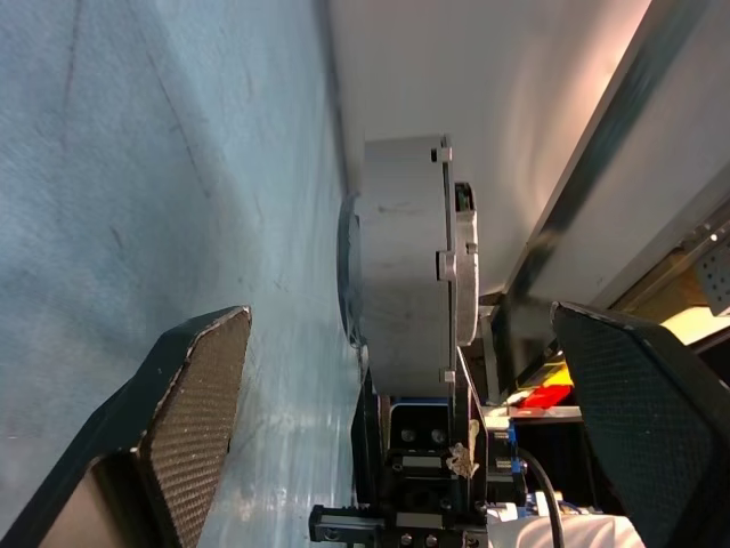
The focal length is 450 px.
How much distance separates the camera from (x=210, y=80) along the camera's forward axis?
0.634 ft

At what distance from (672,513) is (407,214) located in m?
0.074

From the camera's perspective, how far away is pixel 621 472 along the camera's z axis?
7.9 cm

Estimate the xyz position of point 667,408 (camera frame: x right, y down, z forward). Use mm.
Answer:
(46, 20, 66)

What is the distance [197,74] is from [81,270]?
0.346ft

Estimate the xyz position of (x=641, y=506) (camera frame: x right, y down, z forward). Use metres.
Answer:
(0.046, 0.038, 0.073)

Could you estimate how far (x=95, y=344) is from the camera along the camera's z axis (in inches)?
4.48

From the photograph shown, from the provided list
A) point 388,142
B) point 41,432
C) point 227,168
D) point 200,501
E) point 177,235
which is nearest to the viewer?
point 200,501

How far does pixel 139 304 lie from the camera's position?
13.4 cm

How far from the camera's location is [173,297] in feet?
0.511

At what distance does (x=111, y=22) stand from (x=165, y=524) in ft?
0.417

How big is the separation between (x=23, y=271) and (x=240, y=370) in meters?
0.050

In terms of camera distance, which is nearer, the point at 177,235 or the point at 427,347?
the point at 427,347

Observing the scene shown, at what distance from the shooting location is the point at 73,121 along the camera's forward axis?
0.348ft

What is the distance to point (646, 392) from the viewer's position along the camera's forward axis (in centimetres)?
7.1

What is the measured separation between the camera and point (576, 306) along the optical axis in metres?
0.098

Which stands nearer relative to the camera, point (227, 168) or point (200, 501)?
point (200, 501)

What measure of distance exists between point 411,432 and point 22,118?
0.530ft

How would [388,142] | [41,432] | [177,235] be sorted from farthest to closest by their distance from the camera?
[177,235] → [388,142] → [41,432]

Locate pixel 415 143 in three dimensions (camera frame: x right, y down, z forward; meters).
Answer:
(0.014, -0.035, 0.117)

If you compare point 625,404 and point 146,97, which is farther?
point 146,97

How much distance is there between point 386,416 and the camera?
0.181m
